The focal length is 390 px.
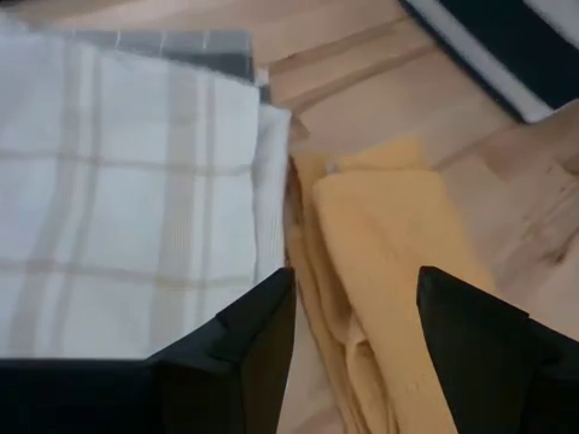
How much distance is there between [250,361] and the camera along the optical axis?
63 millimetres

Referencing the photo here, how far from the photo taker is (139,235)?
0.24 metres

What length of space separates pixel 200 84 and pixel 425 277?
22.6 cm

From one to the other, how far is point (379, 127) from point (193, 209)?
20.3cm

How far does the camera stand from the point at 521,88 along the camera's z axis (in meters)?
0.39

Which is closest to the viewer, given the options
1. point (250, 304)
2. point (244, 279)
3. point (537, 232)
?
point (250, 304)

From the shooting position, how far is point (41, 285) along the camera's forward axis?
20.8 cm

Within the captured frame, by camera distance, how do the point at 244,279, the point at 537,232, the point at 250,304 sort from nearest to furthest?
the point at 250,304
the point at 244,279
the point at 537,232

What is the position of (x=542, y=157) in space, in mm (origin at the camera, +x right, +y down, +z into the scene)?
(266, -63, 395)

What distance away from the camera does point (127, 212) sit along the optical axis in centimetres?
24.2

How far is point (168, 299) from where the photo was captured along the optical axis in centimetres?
22.6

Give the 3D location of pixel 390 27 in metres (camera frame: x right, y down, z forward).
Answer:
(0.115, -0.217, 0.440)

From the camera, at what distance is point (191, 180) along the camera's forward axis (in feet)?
0.84

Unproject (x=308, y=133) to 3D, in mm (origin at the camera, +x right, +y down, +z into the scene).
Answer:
(17, -74, 346)

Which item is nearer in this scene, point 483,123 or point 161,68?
point 161,68

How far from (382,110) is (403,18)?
0.15 meters

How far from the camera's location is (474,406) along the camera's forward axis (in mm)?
72

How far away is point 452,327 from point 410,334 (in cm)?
16.4

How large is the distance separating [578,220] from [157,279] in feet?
1.27

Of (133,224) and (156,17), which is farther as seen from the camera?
(156,17)

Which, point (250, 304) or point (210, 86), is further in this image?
point (210, 86)

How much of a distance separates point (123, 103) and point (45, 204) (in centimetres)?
7.9

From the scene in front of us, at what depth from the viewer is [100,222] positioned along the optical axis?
23.5cm
